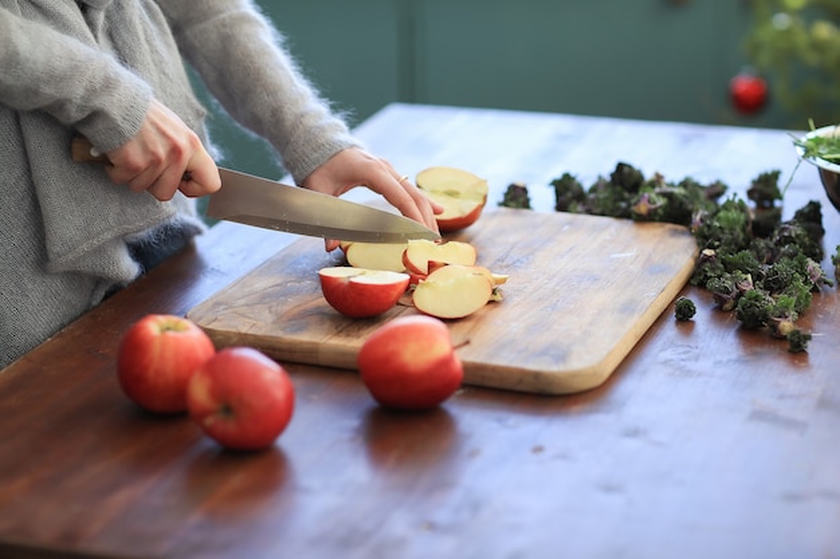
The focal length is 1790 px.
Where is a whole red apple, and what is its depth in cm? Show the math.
Pixel: (242, 398)
Endpoints: (191, 378), (290, 418)
Size in pixels = sqrt((290 - 191)**2 + (418 - 378)**2) = 107 px
Physical size ~ 7.5 cm
Depth = focal length * physical size / size in pixels = 1790 * 7.5 / 107 = 125.5 cm
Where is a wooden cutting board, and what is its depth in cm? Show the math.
Pixel: (506, 337)
Endpoints: (196, 321), (683, 284)
Size in pixels = sqrt((683 - 196)**2 + (321 - 284)**2) = 488 px
Physical size ~ 40.1 cm
Depth = focal length * physical size / size in pixels = 1790 * 40.1 / 488 = 147.1 cm
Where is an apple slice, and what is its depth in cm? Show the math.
Pixel: (361, 290)
Endpoints: (321, 287), (404, 291)
Size in pixels = sqrt((404 - 321)**2 + (291 - 287)**2) = 83 px
Physical size ~ 6.7 cm
Depth = focal length * physical size / size in pixels = 1790 * 6.7 / 83 = 144.5 cm
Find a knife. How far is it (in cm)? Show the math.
Pixel: (294, 208)
Endpoints: (74, 157), (439, 237)
Size in pixels = sqrt((439 - 74)**2 + (237 - 157)**2) = 374 px
Physical size ~ 31.8 cm
Depth = focal length * physical size / size in pixels = 1790 * 31.8 / 374 = 152.2 cm
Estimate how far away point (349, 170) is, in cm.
161.2
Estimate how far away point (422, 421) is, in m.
1.30
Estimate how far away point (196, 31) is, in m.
1.68
